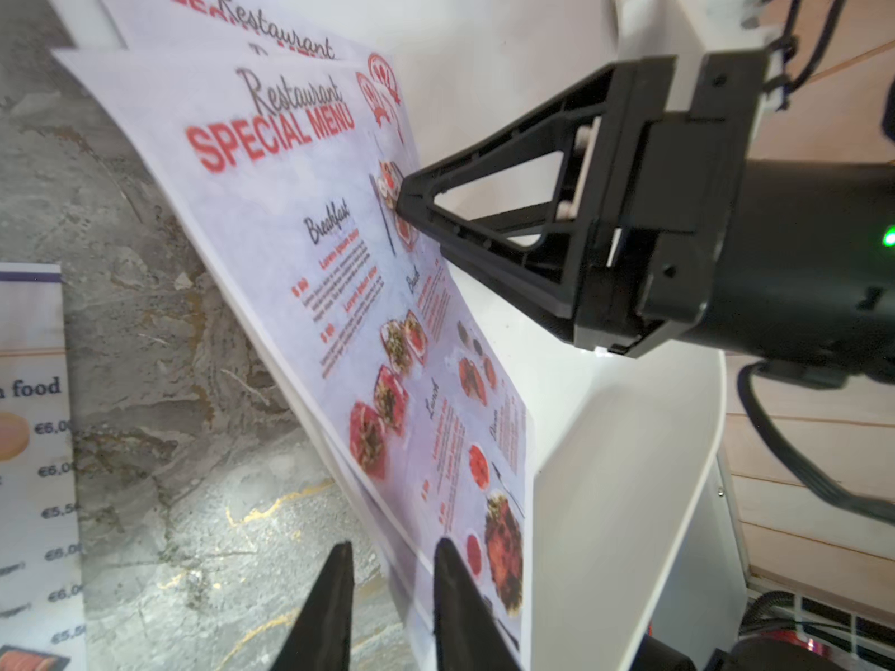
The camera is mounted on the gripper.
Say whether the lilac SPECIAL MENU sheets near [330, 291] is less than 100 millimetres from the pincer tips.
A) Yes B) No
A) Yes

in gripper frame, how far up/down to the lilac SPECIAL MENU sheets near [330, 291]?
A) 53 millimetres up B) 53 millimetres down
A) 53 millimetres up

